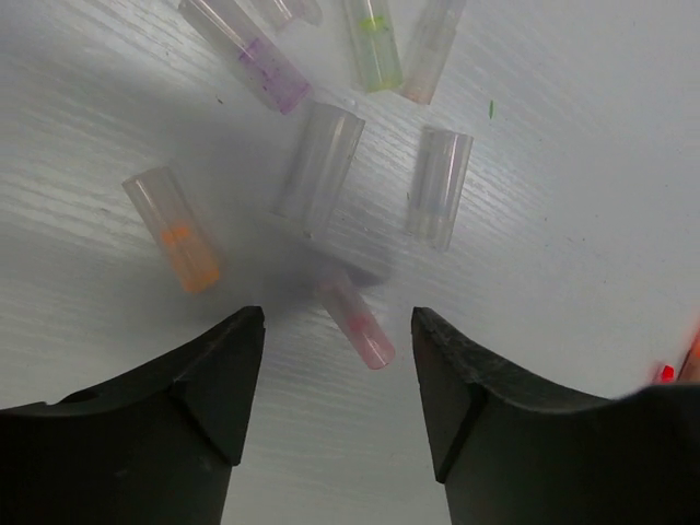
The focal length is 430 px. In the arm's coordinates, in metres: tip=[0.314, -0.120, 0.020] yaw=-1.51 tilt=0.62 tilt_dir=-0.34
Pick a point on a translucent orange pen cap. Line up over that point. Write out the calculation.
Translucent orange pen cap: pixel (156, 196)
Spot straight below the gripper: (330, 304)
Offset right in the image ~ -0.053 m
Offset up in the image ~ 0.042 m
Image right, in the arm's axes = (cos(yaw), sin(yaw)) = (cos(-1.51), sin(-1.51)) = (0.061, -0.998)
Image up, in the arm's axes = (-sin(yaw), cos(yaw)) = (0.998, 0.061)
Move = offset right * image right + offset up * image up = -0.053 * (0.061, -0.998) + 0.042 * (0.998, 0.061) = (0.039, 0.055) m
Target = tip + move = (0.314, -0.120) + (0.039, 0.055) = (0.353, -0.065) m
Length of the move = sqrt(0.039**2 + 0.055**2) = 0.067 m
Lined up before moving (within 0.02 m)? 0.067 >= 0.02, so no
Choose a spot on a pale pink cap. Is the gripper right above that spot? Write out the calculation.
Pale pink cap: pixel (336, 292)
Spot straight below the gripper: (330, 304)
Offset right in the image ~ 0.003 m
Offset up in the image ~ 0.004 m
Image right, in the arm's axes = (cos(yaw), sin(yaw)) = (cos(-1.51), sin(-1.51)) = (0.061, -0.998)
Image up, in the arm's axes = (-sin(yaw), cos(yaw)) = (0.998, 0.061)
Move = offset right * image right + offset up * image up = 0.003 * (0.061, -0.998) + 0.004 * (0.998, 0.061) = (0.004, -0.003) m
Target = tip + move = (0.314, -0.120) + (0.004, -0.003) = (0.318, -0.123) m
Length of the move = sqrt(0.004**2 + (-0.003)**2) = 0.005 m
Lined up (within 0.02 m)? 0.005 < 0.02, so yes
